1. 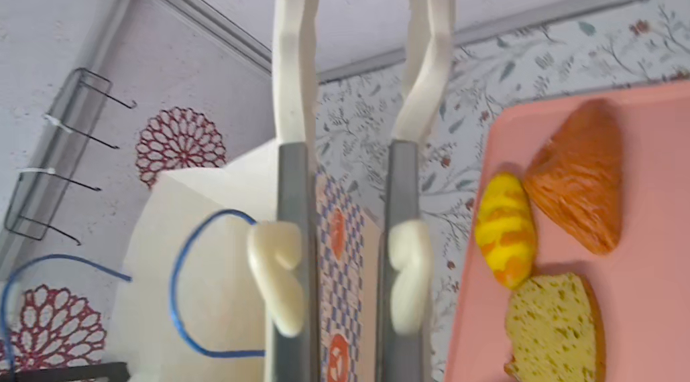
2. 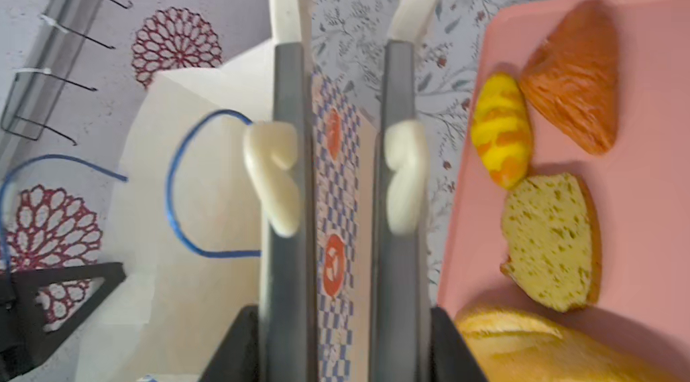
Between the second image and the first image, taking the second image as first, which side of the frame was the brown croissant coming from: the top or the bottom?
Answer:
The top
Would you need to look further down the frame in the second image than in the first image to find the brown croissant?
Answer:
No
